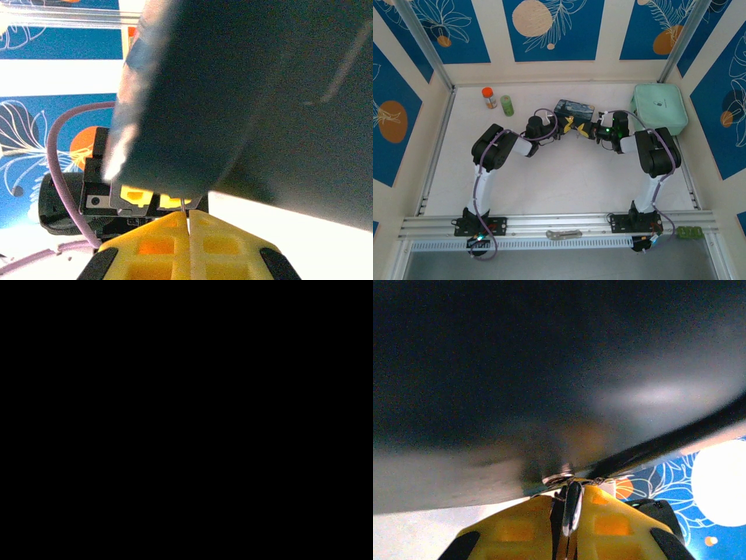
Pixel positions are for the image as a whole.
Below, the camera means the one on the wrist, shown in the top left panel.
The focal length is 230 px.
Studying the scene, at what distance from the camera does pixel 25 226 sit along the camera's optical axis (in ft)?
2.39

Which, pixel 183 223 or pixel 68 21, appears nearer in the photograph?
pixel 183 223

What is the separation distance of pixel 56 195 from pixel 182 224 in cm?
19.1

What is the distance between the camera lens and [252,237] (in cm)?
6.9

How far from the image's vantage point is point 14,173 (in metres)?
0.71

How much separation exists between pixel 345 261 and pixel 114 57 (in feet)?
2.55

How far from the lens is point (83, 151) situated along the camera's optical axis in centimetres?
74.5

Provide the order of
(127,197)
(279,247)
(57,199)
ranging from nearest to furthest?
(127,197)
(279,247)
(57,199)

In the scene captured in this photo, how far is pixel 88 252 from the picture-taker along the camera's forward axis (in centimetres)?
29.1

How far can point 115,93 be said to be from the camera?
0.76 m

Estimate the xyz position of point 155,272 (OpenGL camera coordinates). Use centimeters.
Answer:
(-0.8, -3.5, -6.0)

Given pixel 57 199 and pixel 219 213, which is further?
pixel 219 213

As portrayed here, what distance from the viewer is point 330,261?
13.6 centimetres

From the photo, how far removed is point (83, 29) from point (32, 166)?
0.46 metres

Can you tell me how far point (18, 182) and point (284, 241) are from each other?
0.81 meters

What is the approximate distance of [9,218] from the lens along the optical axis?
71.7 cm

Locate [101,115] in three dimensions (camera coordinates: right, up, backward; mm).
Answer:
(-274, 79, -748)
